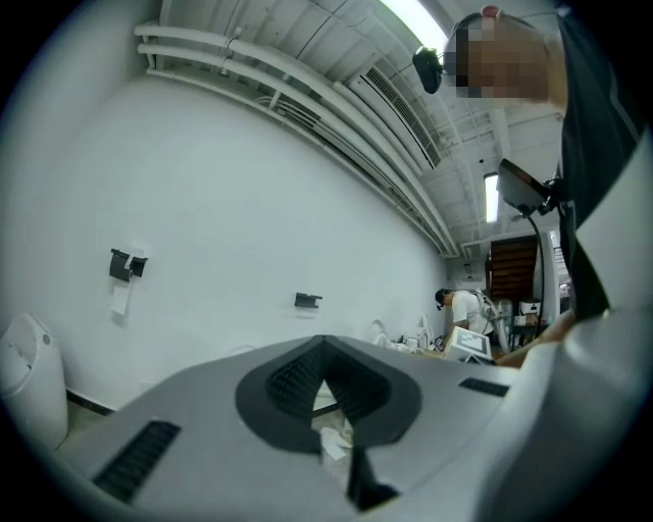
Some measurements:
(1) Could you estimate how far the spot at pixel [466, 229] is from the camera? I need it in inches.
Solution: 114.0 inches
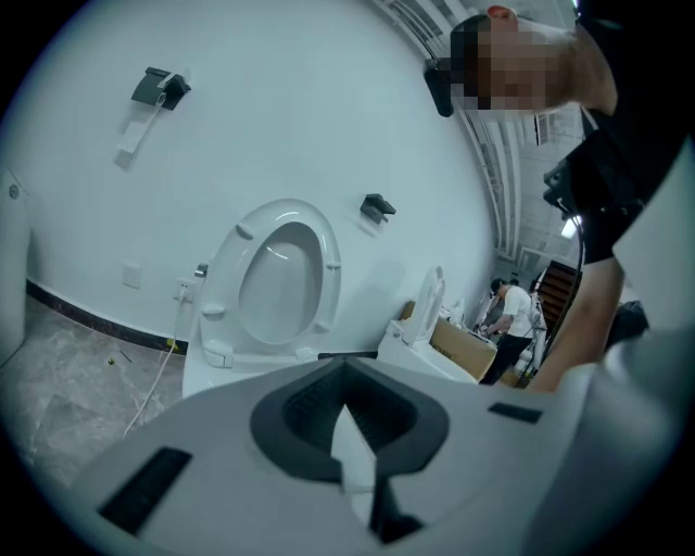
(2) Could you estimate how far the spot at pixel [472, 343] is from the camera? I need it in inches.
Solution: 37.1 inches
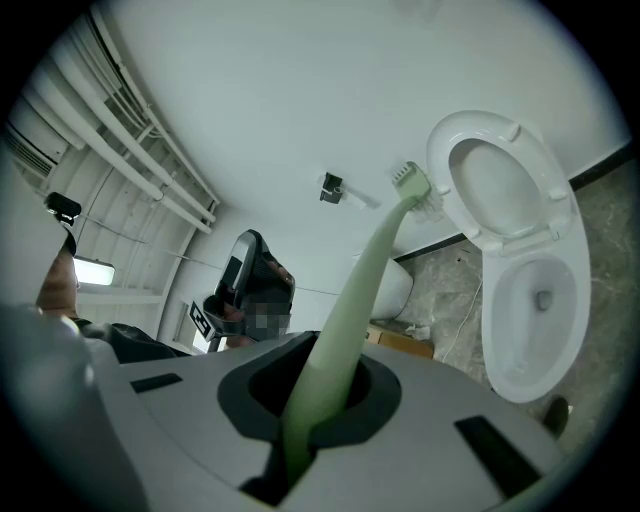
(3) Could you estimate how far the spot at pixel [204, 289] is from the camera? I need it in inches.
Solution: 70.0 inches
